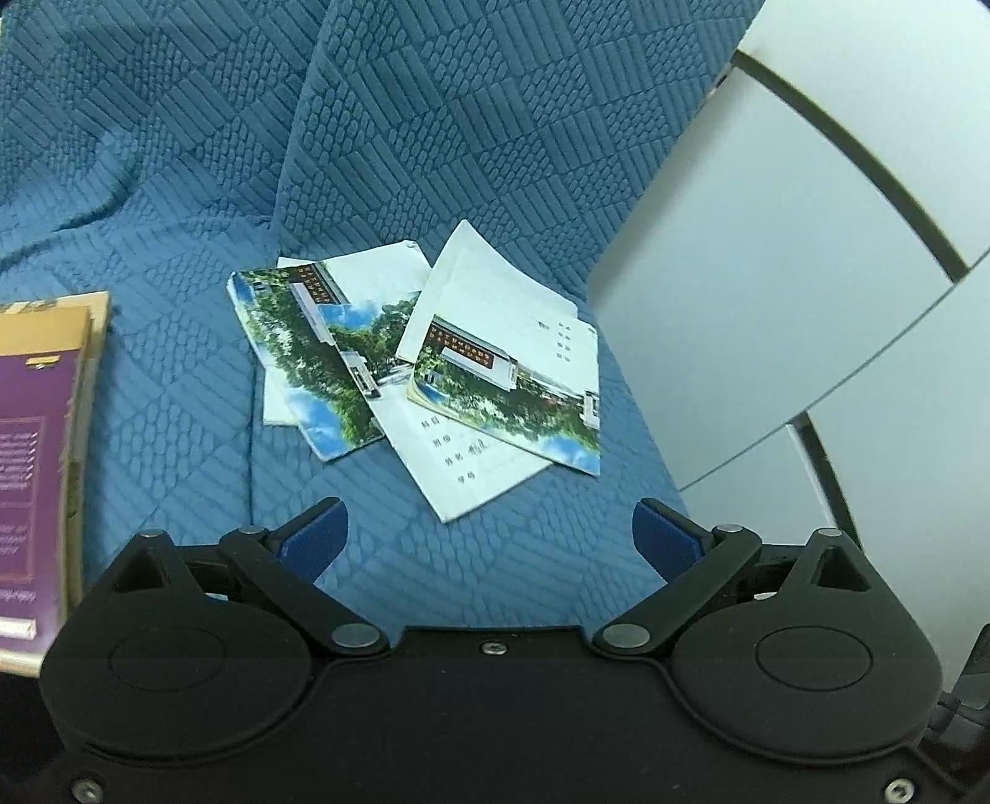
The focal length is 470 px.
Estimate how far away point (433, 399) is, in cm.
34.4
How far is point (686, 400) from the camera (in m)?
0.530
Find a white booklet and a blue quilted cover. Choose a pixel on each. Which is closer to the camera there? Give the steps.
White booklet: pixel (503, 355), depth ≈ 41.2 cm
Blue quilted cover: pixel (180, 143), depth ≈ 30.8 cm
Comparison: 30.8 < 41.2
Closer: blue quilted cover
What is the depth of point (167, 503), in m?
0.221
